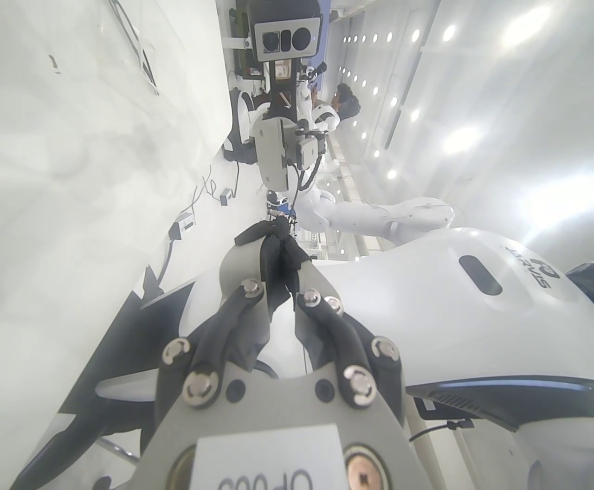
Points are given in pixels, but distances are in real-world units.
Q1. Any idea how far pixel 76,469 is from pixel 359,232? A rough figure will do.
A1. about 1.55 metres

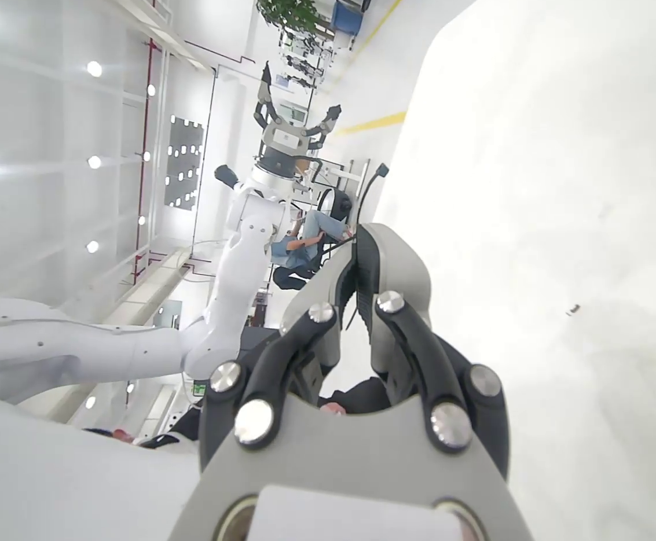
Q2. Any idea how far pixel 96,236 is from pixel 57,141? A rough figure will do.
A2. about 1.67 metres

